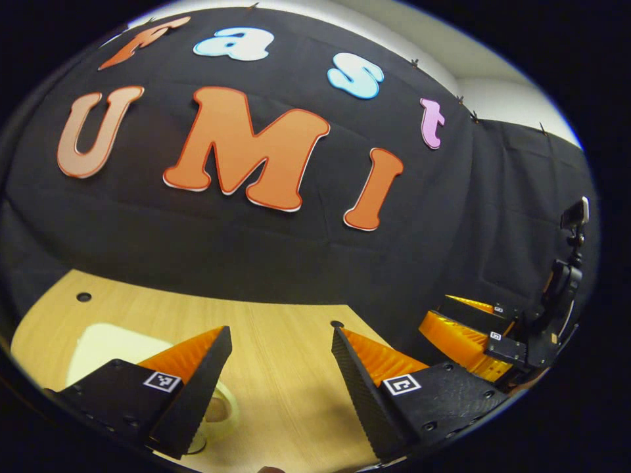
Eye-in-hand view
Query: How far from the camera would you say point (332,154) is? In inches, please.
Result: 22.9 in
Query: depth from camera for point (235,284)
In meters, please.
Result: 0.636 m
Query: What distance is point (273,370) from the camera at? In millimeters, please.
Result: 426 mm
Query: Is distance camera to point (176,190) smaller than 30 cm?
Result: no
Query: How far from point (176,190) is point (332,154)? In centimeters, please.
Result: 45.5 cm
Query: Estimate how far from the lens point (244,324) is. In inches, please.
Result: 22.7 in
